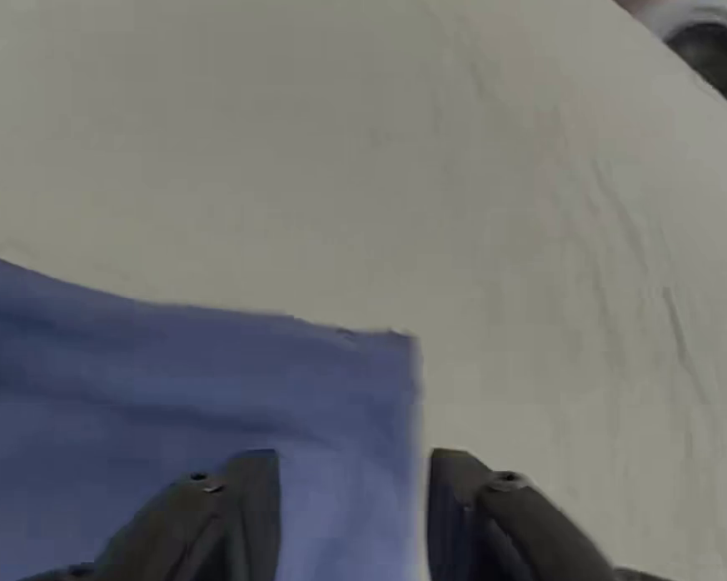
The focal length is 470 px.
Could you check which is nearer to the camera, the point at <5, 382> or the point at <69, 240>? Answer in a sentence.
That would be the point at <5, 382>.
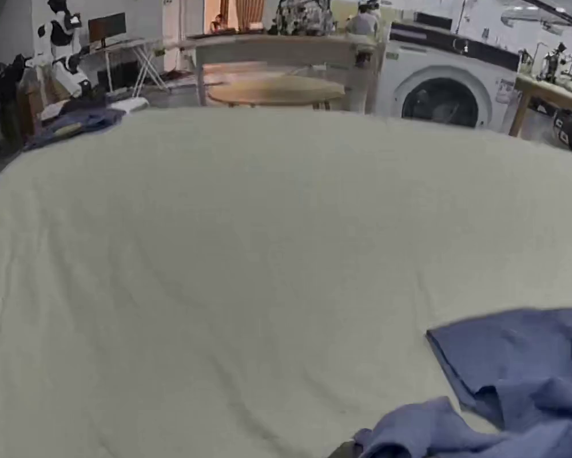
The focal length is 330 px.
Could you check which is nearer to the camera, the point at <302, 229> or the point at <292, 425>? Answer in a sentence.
That would be the point at <292, 425>.
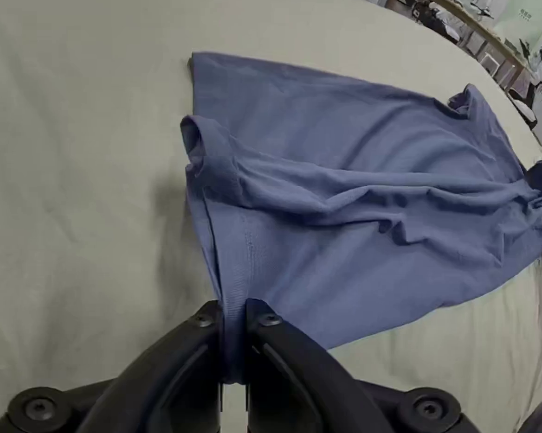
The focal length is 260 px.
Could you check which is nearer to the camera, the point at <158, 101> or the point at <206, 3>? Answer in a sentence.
That would be the point at <158, 101>.
